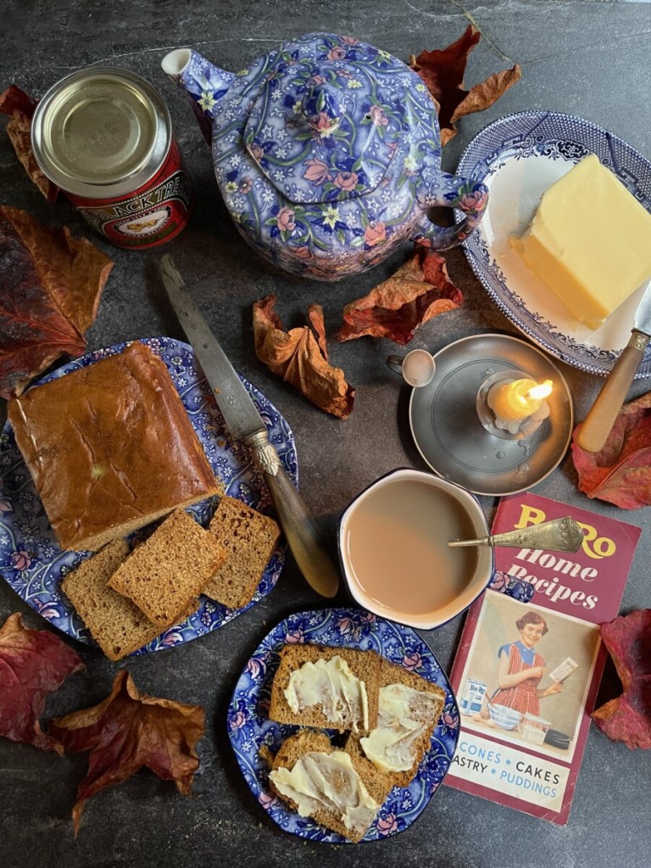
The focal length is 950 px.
- Measure the width of the teapot lid at (331, 117) from the image. Tell me briefly.
- Around 3.6 inches, I'd say.
- To grasp the be-ro recipe booklet at (538, 661), what opening width is needed? Tell me briefly.
- Approximately 3.8 inches.
- Compute the real length of the bread knife at (252, 436). Tell me briefly.
- Estimated 9.2 inches.
- is the blue and white patterned plate at (275, 733) thinner than 10 inches across
- yes
- What depth would a depth sensor at the camera report for the bread knife at (252, 436)? Answer in a sentence.
- It's roughly 22.9 inches from the lens.
